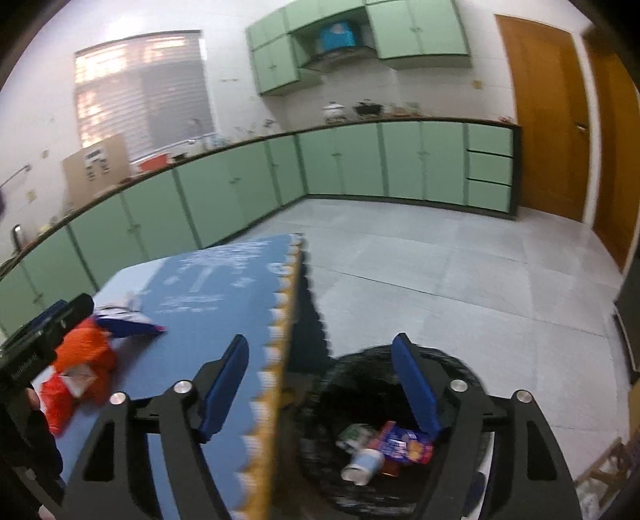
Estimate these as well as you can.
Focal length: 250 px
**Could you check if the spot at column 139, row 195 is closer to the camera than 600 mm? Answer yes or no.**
No.

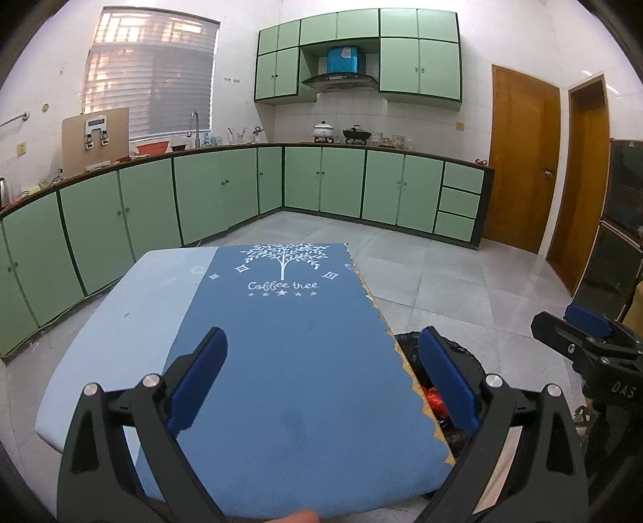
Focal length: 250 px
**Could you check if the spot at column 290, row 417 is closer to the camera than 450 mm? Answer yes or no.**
Yes.

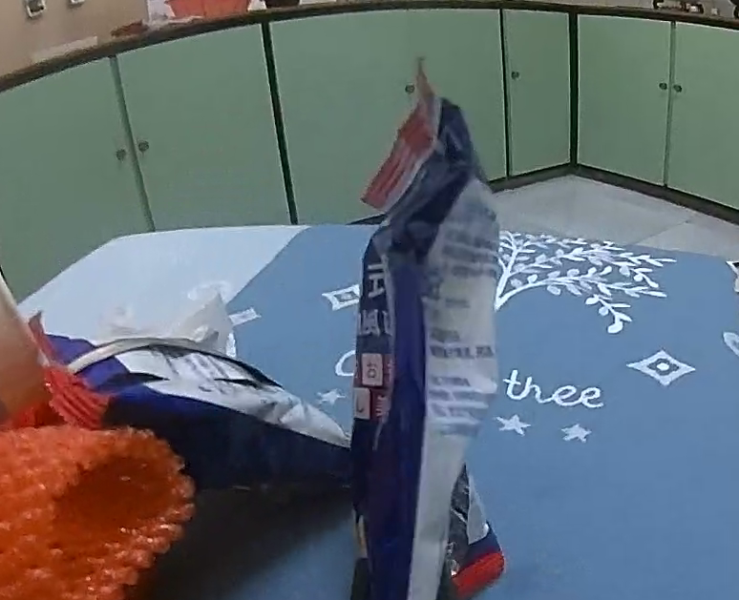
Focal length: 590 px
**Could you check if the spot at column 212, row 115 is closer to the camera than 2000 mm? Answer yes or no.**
Yes.

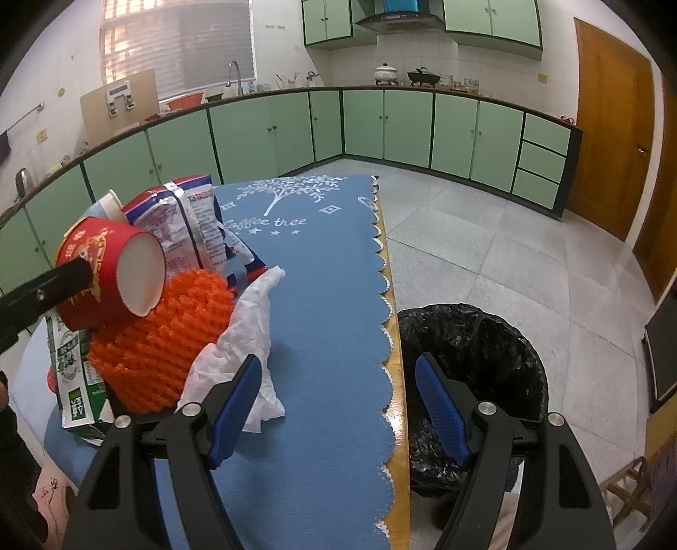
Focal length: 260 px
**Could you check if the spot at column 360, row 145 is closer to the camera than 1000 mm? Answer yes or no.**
No.

